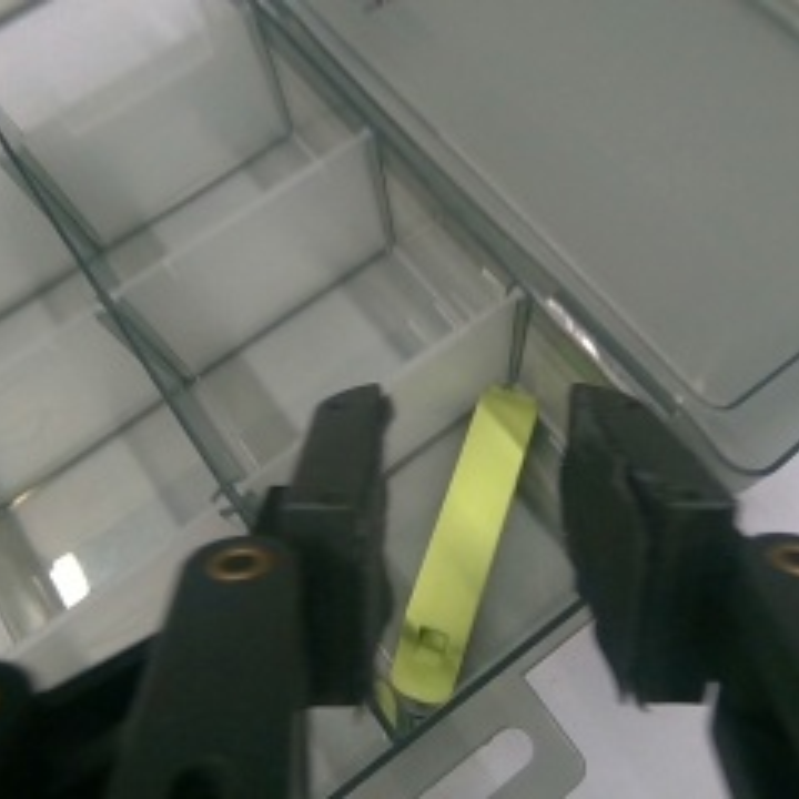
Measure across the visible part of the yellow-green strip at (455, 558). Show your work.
Physical size ≈ 1.3 cm
Edge pixels: (428, 549), (491, 571)
Apparent size = √((491 − 428)² + (571 − 549)²) = 67 px
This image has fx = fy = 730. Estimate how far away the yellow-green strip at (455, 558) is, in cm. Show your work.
Distance from the camera = focal length × physical size ÷ apparent size = 730 × 1.3 ÷ 67 = 14.2 cm
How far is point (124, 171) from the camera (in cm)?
17.6
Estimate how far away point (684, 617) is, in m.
0.07
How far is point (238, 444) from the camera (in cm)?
17.0
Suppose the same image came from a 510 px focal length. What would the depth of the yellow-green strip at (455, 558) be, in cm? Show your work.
Distance from the camera = focal length × physical size ÷ apparent size = 510 × 1.3 ÷ 67 = 9.9 cm
